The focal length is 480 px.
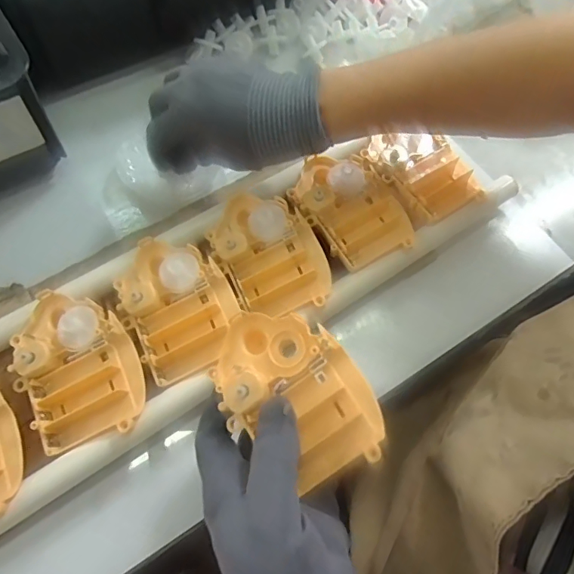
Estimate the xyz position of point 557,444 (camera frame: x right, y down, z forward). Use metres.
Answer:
(0.110, 0.064, 0.197)

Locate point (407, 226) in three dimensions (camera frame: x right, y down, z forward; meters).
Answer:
(0.092, -0.046, 0.371)

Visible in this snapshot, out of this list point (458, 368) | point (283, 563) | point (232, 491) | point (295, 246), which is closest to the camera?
point (283, 563)

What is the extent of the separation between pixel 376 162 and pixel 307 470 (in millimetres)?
244

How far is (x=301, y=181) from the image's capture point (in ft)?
1.26

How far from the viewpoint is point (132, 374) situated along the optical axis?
311 mm

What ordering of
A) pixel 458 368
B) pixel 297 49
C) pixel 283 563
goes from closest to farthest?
1. pixel 283 563
2. pixel 458 368
3. pixel 297 49

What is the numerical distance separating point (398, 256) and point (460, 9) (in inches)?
11.69

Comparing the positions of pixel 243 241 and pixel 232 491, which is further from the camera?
pixel 243 241

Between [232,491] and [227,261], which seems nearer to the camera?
[232,491]

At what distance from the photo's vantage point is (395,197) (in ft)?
1.26

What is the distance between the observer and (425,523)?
0.27m

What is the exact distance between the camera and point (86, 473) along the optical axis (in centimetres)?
29.5

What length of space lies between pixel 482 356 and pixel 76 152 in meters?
0.40

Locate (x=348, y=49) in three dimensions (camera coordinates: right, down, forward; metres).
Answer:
(0.061, -0.236, 0.480)

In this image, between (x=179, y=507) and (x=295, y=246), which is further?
(x=295, y=246)

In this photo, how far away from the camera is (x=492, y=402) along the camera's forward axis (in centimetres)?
27.1

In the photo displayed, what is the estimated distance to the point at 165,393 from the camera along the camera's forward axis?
310mm

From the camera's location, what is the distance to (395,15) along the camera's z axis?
0.49 meters

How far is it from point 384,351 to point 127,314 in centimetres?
19.9

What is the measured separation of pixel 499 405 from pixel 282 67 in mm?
369

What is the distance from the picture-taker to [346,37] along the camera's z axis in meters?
0.48

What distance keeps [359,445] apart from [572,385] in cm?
10.7
